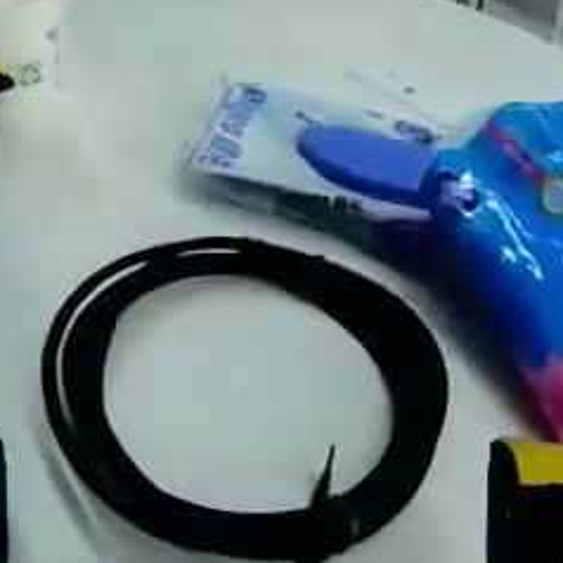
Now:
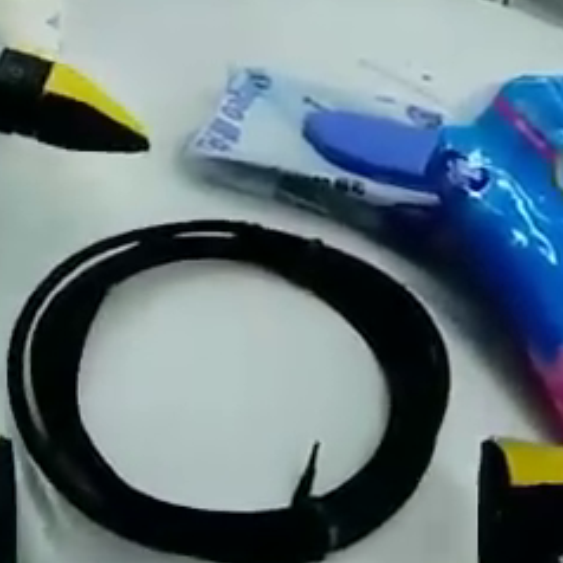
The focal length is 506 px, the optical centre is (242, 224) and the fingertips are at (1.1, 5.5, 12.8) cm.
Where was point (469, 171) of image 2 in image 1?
[461, 192]
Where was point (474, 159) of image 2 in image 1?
[465, 181]
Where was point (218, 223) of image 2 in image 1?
[224, 240]
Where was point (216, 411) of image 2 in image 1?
[233, 419]
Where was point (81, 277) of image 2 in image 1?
[102, 296]
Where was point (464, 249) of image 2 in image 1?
[456, 264]
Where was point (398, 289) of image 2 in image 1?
[399, 305]
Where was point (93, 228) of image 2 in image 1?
[102, 243]
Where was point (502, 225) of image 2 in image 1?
[492, 243]
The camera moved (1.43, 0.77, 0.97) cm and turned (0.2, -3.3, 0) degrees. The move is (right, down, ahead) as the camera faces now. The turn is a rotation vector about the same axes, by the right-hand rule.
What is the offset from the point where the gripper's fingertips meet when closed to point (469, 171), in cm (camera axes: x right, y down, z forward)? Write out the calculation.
Match in image 1: (461, 192)
Lens distortion: significant, but it mostly cancels in the depth
With the camera's turn undone = (461, 192) rotated by (-0.2, 3.3, 0) degrees = (496, 193)
Parallax in x = 496 - 469 = 27 px
Pixels from centre = 496 - 242 = 254 px
Depth = (focal length × move right - pixels from centre × move ahead) / parallax = (506 × 1.43 - 254 × 0.97) / 27 = (723.58 - 246.38) / 27 = 477.2 / 27 = 17.7 cm
Right of the camera ≈ 8.6 cm
Down from the camera ≈ -2.0 cm
From the fingertips = (right, down, depth) - fingertips = (8.6, -2.0, 17.7) - (1.1, 5.5, 12.8) = (7.5, -7.5, 4.9) cm
Between the fingers? no
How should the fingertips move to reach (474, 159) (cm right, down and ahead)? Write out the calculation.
Match in image 1: (465, 181)
Lens distortion: significant, but it mostly cancels in the depth
With the camera's turn undone = (465, 181) rotated by (-0.2, 3.3, 0) degrees = (501, 182)
Parallax in x = 501 - 474 = 27 px
Pixels from centre = 501 - 242 = 259 px
Depth = (focal length × move right - pixels from centre × move ahead) / parallax = (506 × 1.43 - 259 × 0.97) / 27 = (723.58 - 251.23) / 27 = 472.35 / 27 = 17.5 cm
Right of the camera ≈ 8.7 cm
Down from the camera ≈ -2.4 cm
From the fingertips = (right, down, depth) - fingertips = (8.7, -2.4, 17.5) - (1.1, 5.5, 12.8) = (7.6, -7.9, 4.7) cm
Between the fingers? no
